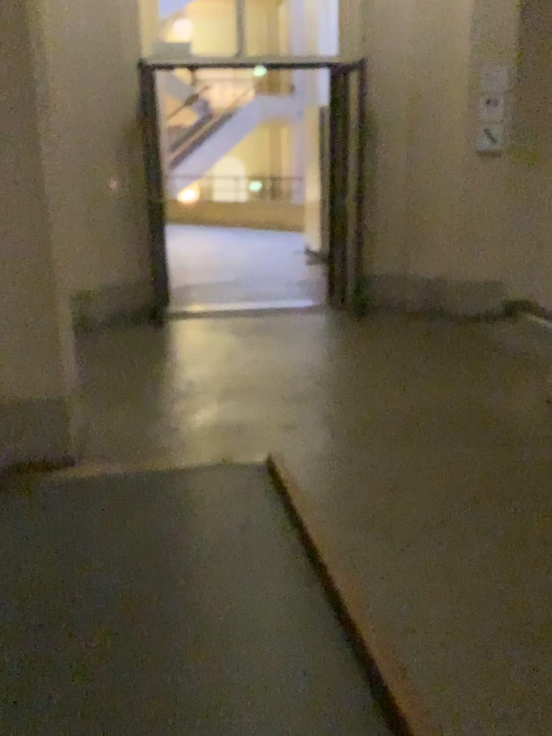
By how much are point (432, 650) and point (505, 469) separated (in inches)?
62.8

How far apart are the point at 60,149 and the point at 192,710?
11.3 ft

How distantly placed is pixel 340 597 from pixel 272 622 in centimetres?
21

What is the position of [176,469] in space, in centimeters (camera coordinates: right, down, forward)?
(-46, 47, 396)

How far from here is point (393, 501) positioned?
363 centimetres

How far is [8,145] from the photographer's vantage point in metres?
3.81

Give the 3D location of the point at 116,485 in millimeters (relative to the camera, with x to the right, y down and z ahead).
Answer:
(-690, 512, 3717)

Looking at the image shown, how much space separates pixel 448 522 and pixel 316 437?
3.72 feet

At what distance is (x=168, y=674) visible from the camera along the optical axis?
6.96 ft

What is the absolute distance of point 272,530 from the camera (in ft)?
10.2

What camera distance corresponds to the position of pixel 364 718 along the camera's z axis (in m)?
1.89

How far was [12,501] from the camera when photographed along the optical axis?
11.6ft

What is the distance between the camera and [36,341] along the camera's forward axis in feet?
13.2

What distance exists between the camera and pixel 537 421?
4.62m

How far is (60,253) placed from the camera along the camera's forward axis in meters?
4.50

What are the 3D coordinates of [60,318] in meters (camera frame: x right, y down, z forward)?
(-1.01, -0.23, 4.09)
